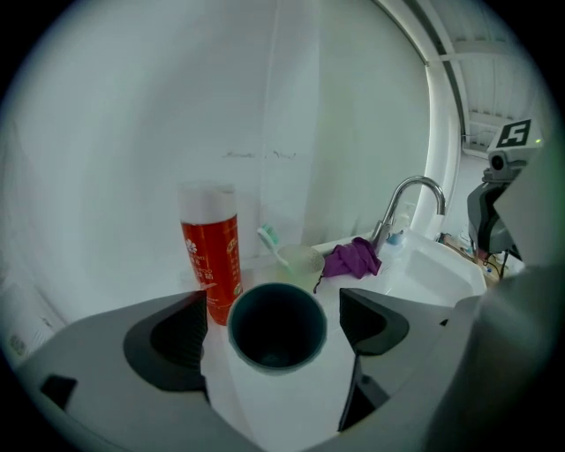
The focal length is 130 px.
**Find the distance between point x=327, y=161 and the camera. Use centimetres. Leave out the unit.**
40.8

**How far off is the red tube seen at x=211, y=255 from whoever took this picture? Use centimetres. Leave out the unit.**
12.7

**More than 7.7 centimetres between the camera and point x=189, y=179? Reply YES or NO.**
YES

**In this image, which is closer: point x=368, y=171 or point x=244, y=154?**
point x=244, y=154

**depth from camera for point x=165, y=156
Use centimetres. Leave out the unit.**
15.0

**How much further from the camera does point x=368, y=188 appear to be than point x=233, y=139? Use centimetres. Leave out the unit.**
34.2

